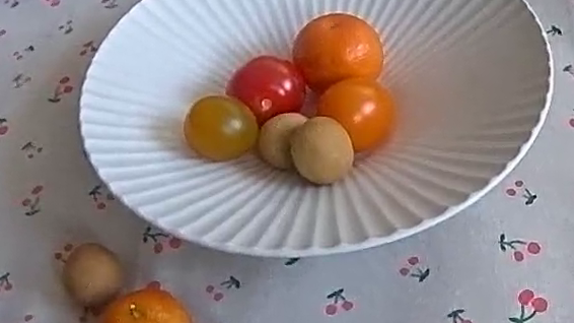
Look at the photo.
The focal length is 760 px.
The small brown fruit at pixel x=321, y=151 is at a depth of 12.3 inches.
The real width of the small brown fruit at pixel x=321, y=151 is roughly 1.0 inches.
